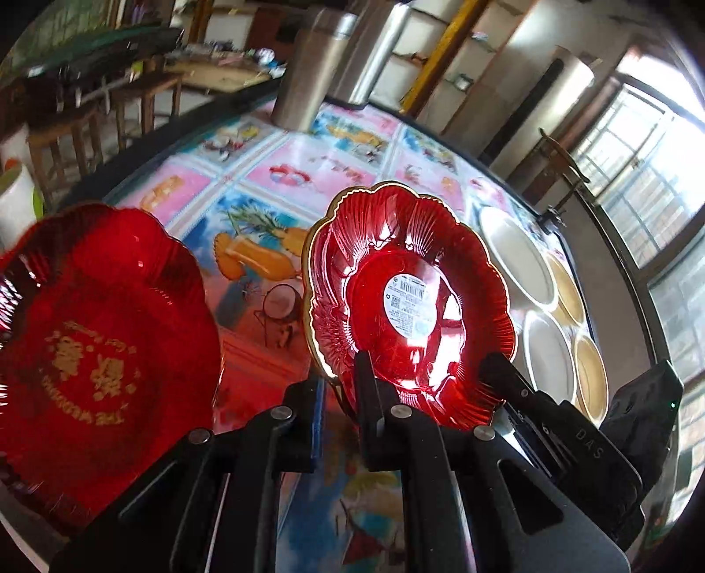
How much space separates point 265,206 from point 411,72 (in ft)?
7.422

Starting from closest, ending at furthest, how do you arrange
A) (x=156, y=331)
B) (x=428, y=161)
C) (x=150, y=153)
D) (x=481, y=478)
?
(x=481, y=478) < (x=156, y=331) < (x=150, y=153) < (x=428, y=161)

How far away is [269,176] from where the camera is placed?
255 mm

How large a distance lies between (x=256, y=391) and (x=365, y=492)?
0.097m

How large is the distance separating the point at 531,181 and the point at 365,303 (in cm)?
179.6

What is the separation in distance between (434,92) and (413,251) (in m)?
2.249

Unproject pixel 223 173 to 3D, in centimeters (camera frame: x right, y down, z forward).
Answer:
(-11.4, -11.3, 23.4)

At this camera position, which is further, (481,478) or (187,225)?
(187,225)

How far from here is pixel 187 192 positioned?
0.677 ft

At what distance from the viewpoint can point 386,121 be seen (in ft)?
1.555

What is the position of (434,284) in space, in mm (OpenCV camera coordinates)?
(59, -3, 161)

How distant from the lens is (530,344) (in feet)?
0.844

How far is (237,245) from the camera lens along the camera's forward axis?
20.0 centimetres

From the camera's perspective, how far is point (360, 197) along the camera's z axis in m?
0.144

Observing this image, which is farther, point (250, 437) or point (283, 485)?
point (283, 485)

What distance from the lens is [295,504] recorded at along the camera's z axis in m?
0.121

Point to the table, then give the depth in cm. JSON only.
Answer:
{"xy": [309, 172], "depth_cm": 28.2}

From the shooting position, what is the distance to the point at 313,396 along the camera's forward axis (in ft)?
0.285
